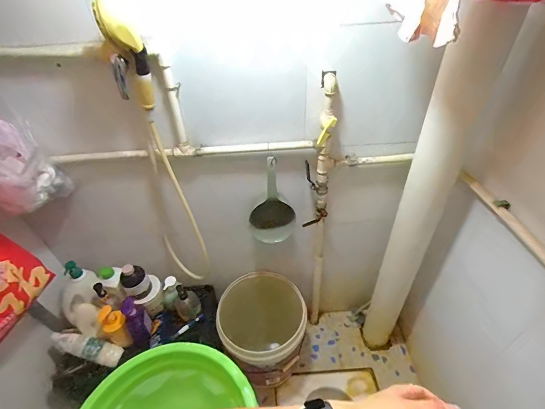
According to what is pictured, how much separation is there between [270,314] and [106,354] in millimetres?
569

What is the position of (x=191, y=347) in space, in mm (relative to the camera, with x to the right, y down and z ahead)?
(-200, 353, 760)

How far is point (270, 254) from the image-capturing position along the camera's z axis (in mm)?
1062

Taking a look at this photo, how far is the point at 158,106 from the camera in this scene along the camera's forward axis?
2.323 ft

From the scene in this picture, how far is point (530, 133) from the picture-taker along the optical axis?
63.5cm

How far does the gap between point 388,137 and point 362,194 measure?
0.205 metres

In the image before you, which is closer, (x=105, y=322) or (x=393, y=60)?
(x=393, y=60)

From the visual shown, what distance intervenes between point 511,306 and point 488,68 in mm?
685

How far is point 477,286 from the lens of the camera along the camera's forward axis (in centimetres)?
97.7

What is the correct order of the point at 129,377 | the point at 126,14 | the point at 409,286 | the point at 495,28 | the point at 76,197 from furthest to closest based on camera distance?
the point at 409,286 > the point at 76,197 > the point at 129,377 > the point at 495,28 > the point at 126,14

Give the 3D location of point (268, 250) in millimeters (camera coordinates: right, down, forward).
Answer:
(-12, 155, 1042)

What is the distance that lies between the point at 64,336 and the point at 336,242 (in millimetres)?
976

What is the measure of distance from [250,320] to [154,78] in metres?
0.833

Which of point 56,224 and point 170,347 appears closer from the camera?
point 170,347

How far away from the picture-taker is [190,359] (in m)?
0.761

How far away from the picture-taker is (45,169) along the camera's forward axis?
2.654 ft

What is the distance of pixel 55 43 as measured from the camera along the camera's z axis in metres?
0.644

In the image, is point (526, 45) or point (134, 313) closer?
point (526, 45)

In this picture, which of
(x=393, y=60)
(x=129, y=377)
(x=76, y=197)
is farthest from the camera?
(x=76, y=197)

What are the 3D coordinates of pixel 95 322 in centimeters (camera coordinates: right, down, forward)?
(-60.8, 40.5, 105.6)

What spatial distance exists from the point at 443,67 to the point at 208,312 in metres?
1.039

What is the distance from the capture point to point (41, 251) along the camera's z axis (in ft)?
3.501

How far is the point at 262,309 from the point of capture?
1.110 metres
